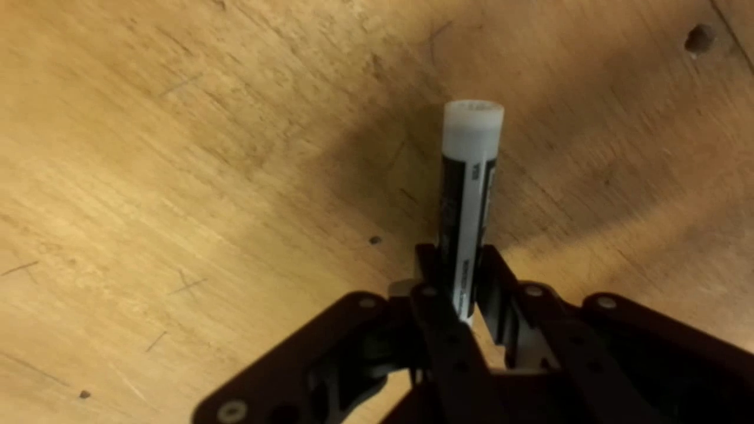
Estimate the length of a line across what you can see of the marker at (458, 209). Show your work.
Actual span ≈ 1.6 cm
Edges: (441, 208), (488, 212)
Apparent span = sqrt((488 - 441)^2 + (212 - 208)^2) = 47 px
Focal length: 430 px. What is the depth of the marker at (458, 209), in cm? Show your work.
Distance from the camera = focal length * actual span / apparent span = 430 * 1.6 / 47 = 14.6 cm
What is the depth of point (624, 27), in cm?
14.3
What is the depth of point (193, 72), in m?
0.15
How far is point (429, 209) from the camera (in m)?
0.17
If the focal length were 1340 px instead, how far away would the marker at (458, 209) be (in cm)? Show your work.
Distance from the camera = focal length * actual span / apparent span = 1340 * 1.6 / 47 = 45.6 cm
